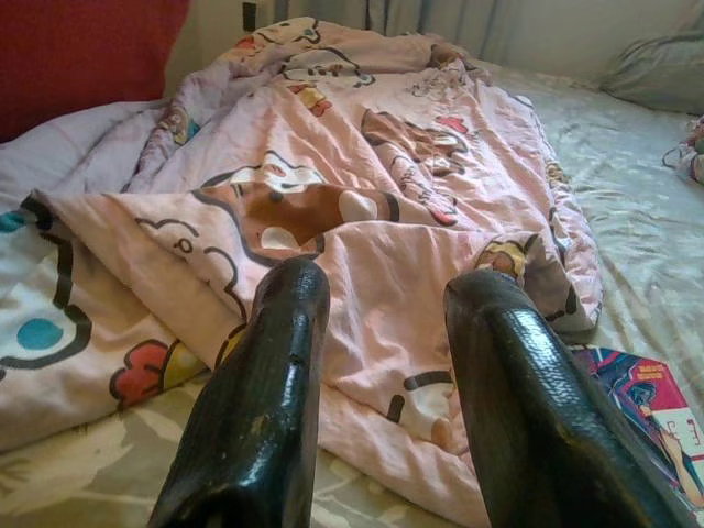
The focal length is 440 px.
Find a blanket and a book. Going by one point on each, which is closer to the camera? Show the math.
Blanket: at (365, 153), depth ≈ 64.1 cm
Book: at (639, 385), depth ≈ 40.2 cm
Compare the depths: 40.2 < 64.1
Closer: book
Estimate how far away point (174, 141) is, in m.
0.577
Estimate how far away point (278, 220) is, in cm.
42.6
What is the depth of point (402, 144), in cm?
69.9
